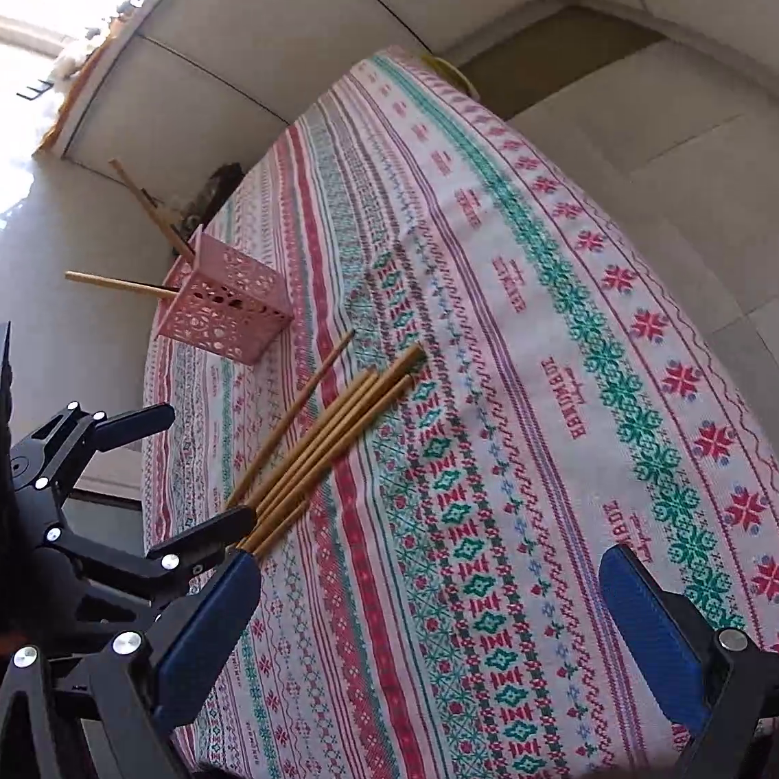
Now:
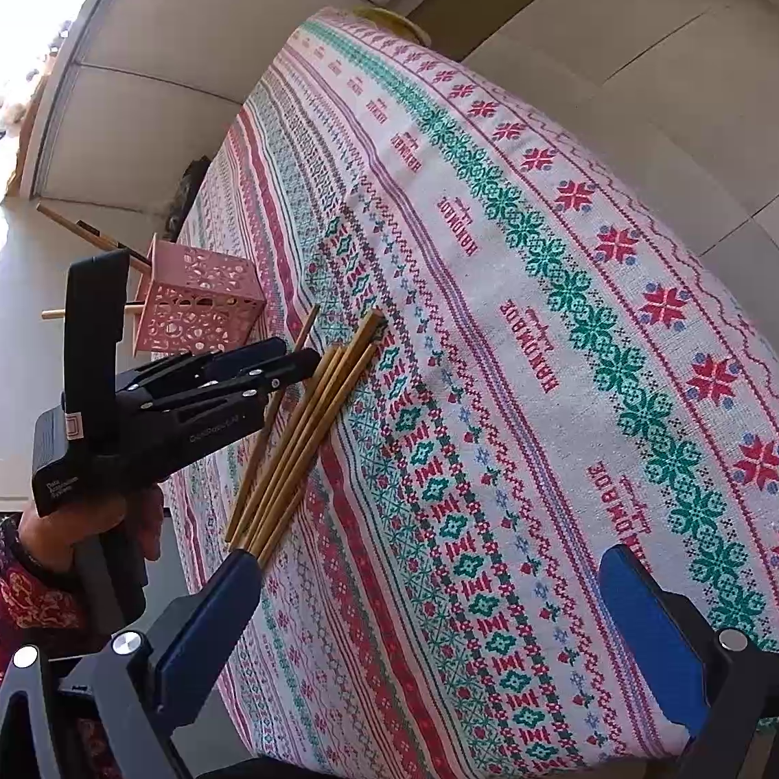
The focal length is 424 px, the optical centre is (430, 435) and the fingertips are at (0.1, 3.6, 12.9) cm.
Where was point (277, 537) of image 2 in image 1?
[268, 546]
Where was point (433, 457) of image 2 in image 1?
[457, 484]
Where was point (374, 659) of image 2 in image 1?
[360, 672]
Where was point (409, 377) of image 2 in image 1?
[444, 410]
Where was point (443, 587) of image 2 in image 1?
[449, 605]
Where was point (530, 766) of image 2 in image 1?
out of view
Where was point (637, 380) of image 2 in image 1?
[654, 436]
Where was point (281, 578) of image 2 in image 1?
[265, 586]
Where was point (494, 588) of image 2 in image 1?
[502, 607]
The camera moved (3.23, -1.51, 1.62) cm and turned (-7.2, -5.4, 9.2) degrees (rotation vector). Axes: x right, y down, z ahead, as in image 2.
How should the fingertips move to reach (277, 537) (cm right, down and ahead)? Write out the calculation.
In image 1: (268, 546)
Lens distortion: small
Without the rotation = (268, 546) rotated by (7.2, 5.4, -9.2) degrees = (330, 508)
Parallax in x = 330 − 277 = 53 px
Pixels from centre = 330 − 430 = -100 px
Depth = (focal length × move right − pixels from centre × move ahead) / parallax = (424 × 3.23 − (-100) × 1.62) / 53 = (1369.52 − (-162)) / 53 = 1531.52 / 53 = 28.9 cm
Right of the camera ≈ -11.2 cm
Down from the camera ≈ 7.5 cm
Offset = (right, down, depth) − fingertips = (-11.2, 7.5, 28.9) − (0.1, 3.6, 12.9) = (-11.3, 3.9, 16.0) cm
Between the fingers? no
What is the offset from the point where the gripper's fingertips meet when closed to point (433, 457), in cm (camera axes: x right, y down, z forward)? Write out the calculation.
In image 1: (457, 484)
Lens distortion: small
Without the rotation = (457, 484) rotated by (7.2, 5.4, -9.2) degrees = (500, 423)
Parallax in x = 500 − 433 = 67 px
Pixels from centre = 500 − 430 = 70 px
Depth = (focal length × move right − pixels from centre × move ahead) / parallax = (424 × 3.23 − 70 × 1.62) / 67 = (1369.52 − 113.4) / 67 = 1256.12 / 67 = 18.7 cm
Right of the camera = (x − centre x) × depth / focal length = (433 − 430) × 18.7 / 424 = 0.1 cm
Down from the camera = (y − centre y) × depth / focal length = (457 − 435) × 18.7 / 424 = 1.0 cm
Offset = (right, down, depth) − fingertips = (0.1, 1.0, 18.7) − (0.1, 3.6, 12.9) = (0.0, -2.6, 5.8) cm
Between the fingers? no
